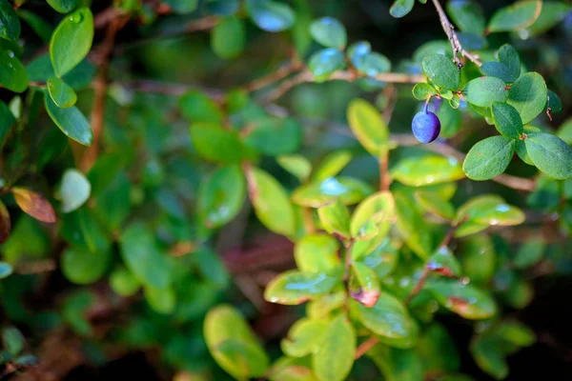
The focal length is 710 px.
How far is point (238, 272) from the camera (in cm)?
30.9
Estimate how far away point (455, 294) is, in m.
0.212
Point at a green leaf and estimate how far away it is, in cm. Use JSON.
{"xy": [331, 191], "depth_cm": 22.0}
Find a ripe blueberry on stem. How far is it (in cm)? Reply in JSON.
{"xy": [425, 126], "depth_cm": 17.6}
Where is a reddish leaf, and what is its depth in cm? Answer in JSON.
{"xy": [34, 205], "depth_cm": 19.8}
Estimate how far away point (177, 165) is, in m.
0.289
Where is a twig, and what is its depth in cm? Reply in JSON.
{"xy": [337, 77], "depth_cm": 23.5}
